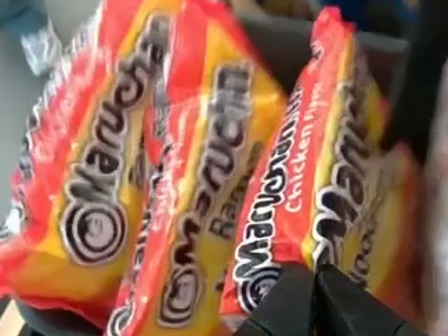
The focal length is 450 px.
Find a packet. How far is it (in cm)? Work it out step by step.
Pixel: (54, 259)
Opposite edges: (31, 110), (143, 151)
Size in the image = sqrt((143 - 31)^2 + (151 - 110)^2) = 119 px
Actual size: about 3.8 cm
Depth = focal length * actual size / size in the image = 450 * 3.8 / 119 = 14.4 cm
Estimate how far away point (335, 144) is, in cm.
12.1
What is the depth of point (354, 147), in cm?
12.6
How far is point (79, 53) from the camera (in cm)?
14.9
